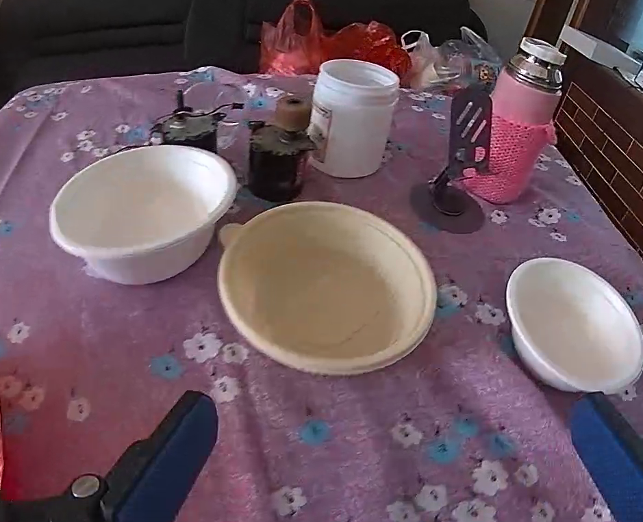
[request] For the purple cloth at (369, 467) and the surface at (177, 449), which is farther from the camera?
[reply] purple cloth at (369, 467)
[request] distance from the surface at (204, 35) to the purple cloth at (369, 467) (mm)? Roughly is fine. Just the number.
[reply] 1346
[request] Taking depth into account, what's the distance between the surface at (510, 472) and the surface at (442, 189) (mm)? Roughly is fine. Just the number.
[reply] 298
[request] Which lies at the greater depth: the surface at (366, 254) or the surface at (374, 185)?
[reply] surface at (374, 185)
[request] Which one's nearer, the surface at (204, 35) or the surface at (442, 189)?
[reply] surface at (442, 189)
